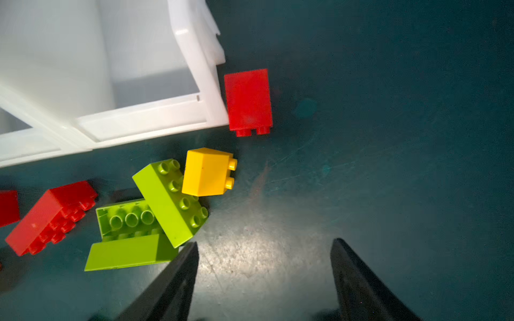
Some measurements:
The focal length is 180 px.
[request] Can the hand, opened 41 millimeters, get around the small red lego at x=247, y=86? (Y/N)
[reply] Y
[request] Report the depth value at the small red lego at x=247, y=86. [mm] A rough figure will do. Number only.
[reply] 128
